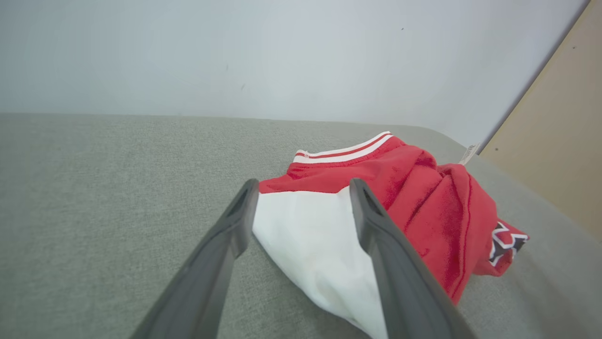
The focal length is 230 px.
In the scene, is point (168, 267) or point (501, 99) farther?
point (501, 99)

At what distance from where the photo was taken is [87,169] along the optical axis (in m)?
0.190

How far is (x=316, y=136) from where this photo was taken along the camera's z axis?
0.370m

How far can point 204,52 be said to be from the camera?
431 millimetres

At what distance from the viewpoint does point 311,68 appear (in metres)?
0.545

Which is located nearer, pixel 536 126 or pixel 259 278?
pixel 259 278

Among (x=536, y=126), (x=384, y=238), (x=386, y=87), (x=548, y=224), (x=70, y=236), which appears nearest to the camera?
(x=384, y=238)

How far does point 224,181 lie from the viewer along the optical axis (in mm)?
218

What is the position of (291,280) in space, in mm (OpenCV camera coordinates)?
(-5, 79, 153)

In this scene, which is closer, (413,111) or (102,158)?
(102,158)

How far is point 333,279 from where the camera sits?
0.455 feet

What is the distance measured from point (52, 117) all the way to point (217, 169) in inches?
8.51

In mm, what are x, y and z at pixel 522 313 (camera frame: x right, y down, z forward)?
(194, 132, 187)

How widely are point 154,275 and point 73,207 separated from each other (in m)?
0.085

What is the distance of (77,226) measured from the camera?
0.146 metres

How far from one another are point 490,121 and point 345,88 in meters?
0.901

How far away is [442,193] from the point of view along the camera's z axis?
17.4cm

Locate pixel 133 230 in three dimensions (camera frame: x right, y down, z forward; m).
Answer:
(-0.113, 0.047, 0.154)

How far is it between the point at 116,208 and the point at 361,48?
0.596 m

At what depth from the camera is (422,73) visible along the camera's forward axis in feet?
2.345

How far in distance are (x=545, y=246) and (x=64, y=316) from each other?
1.567 ft

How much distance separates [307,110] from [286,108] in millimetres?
63

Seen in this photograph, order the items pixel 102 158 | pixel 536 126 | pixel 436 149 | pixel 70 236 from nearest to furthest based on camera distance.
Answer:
pixel 70 236
pixel 102 158
pixel 436 149
pixel 536 126
